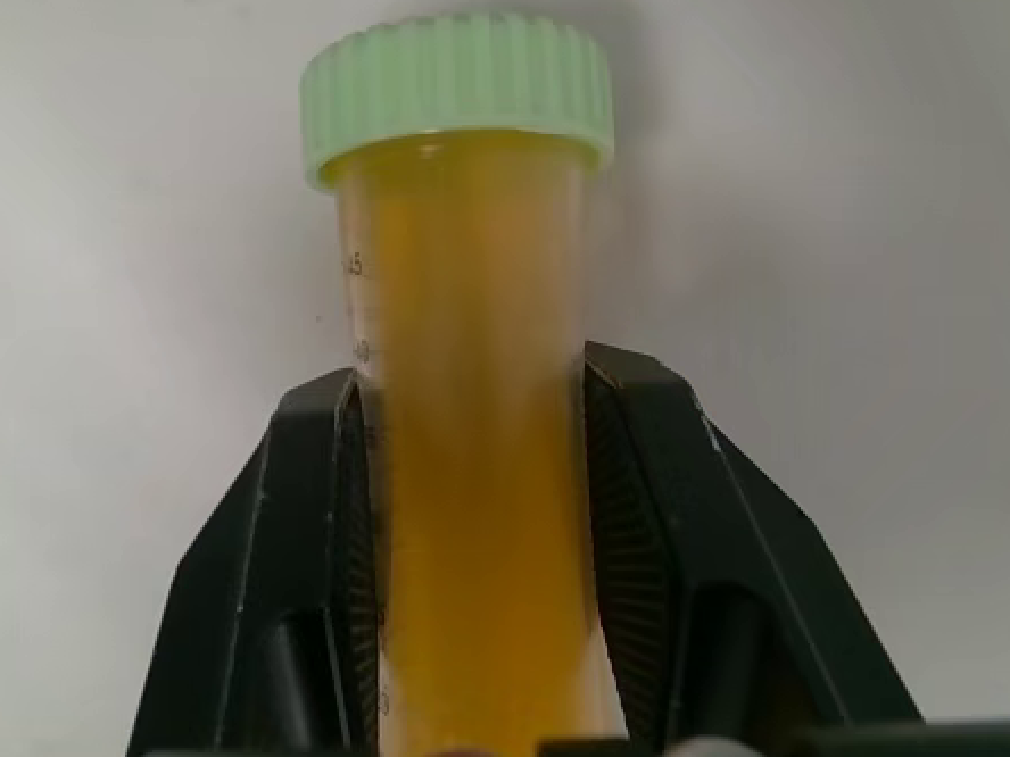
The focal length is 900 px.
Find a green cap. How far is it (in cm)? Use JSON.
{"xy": [458, 87], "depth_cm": 8.2}
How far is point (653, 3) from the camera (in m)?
0.109
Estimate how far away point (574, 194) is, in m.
0.090
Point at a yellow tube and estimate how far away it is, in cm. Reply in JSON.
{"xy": [472, 469], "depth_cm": 8.5}
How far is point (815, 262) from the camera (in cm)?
10.7
